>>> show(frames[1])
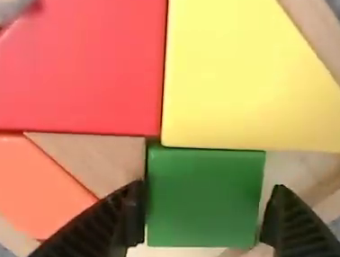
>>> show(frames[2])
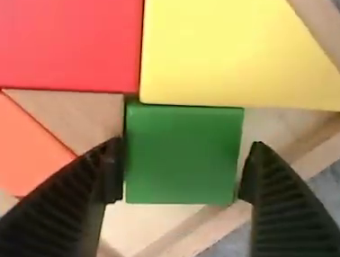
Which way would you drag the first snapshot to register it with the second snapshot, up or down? up
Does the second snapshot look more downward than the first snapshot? yes
